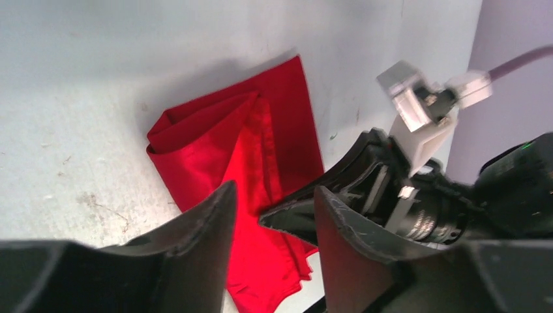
Operator: From the camera's point of view, is point column 224, row 171 or point column 460, row 88 farther away?
Options: point column 460, row 88 | point column 224, row 171
Robot: point column 224, row 171
Operator: what depth is point column 42, row 68 at
Options: 0.150 metres | 0.213 metres
Robot: 0.150 metres
Operator: Looking at this photo, what's the depth of point column 132, row 171?
Options: 0.195 metres | 0.139 metres
Robot: 0.195 metres
Operator: What's the spatial distance between point column 132, row 171 and point column 224, row 171?
Options: 0.040 metres | 0.064 metres | 0.102 metres | 0.163 metres
Robot: 0.064 metres
